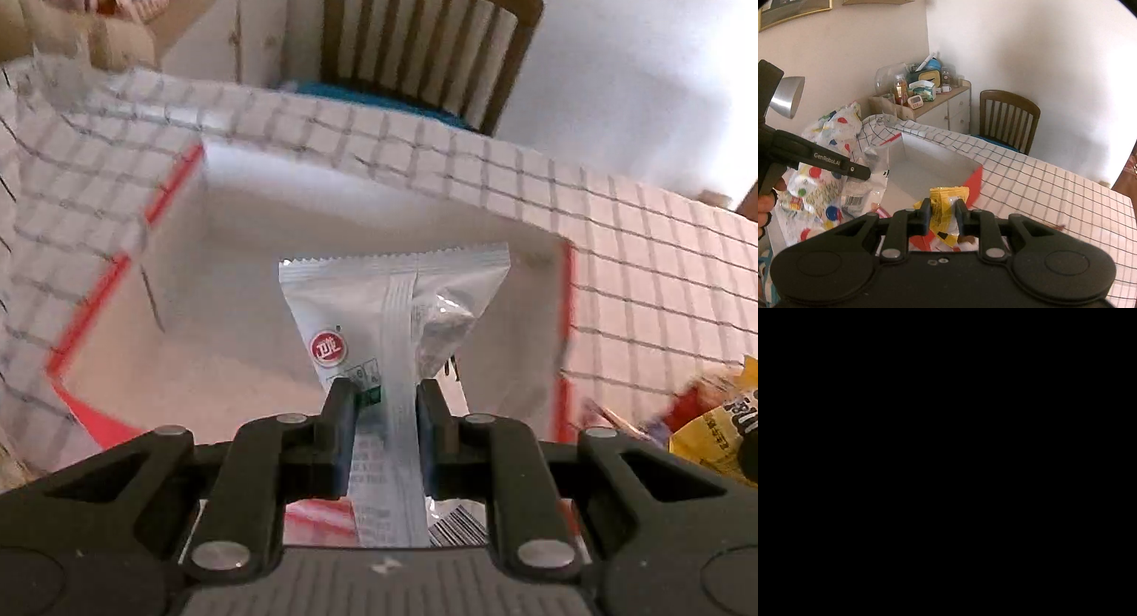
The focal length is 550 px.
Input: please estimate depth for the surface at 619,412
Output: roughly 41.3 centimetres
Input: Depth difference? the surface at 539,219 vs. the surface at 8,375.
Output: roughly 17.6 centimetres
Input: How far away does the open box at pixel 360,239 sit from the point where this was shot?
Output: roughly 41.0 centimetres
Input: If I'm looking through this camera, how far away is the checked table at pixel 686,269?
Output: roughly 51.9 centimetres
Input: Which is closer to where the photo was taken from, the surface at 22,6 or the surface at 708,149?
Output: the surface at 22,6
Input: Looking from the camera, how much further away is the surface at 310,24 than the surface at 95,228?
Output: roughly 66.8 centimetres
Input: Next, the distance between the open box at pixel 360,239 and the surface at 539,219.
Output: roughly 20.8 centimetres
